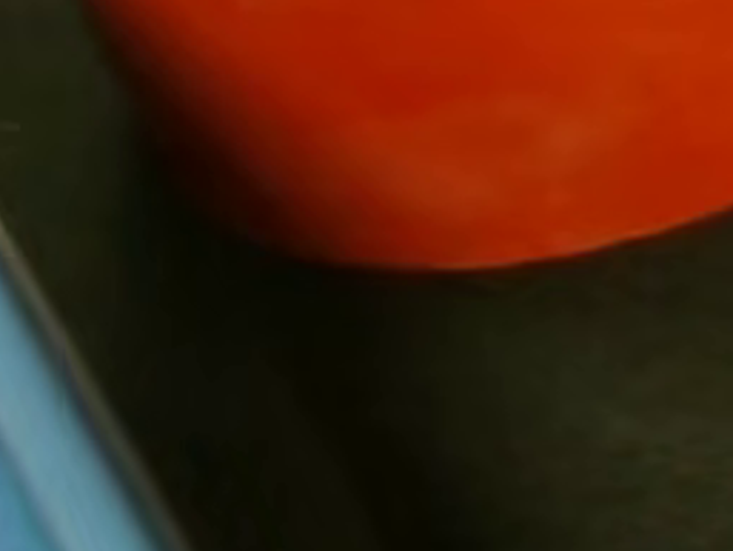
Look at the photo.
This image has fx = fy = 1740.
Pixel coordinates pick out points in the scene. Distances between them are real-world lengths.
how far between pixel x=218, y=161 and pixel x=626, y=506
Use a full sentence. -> Going straight from pixel x=218, y=161 to pixel x=626, y=506 covers 5.0 centimeters.
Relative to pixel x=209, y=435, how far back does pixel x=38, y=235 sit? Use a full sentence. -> The distance from the camera to pixel x=38, y=235 minus the distance to pixel x=209, y=435 comes out to 2.5 centimeters.
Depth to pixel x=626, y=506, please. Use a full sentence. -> The distance from the camera to pixel x=626, y=506 is 12.9 centimeters.
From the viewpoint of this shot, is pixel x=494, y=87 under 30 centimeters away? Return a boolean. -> True
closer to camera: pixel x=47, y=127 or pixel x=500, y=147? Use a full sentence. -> Looking at pixel x=47, y=127 and pixel x=500, y=147, what sits nearer the lens is pixel x=500, y=147.
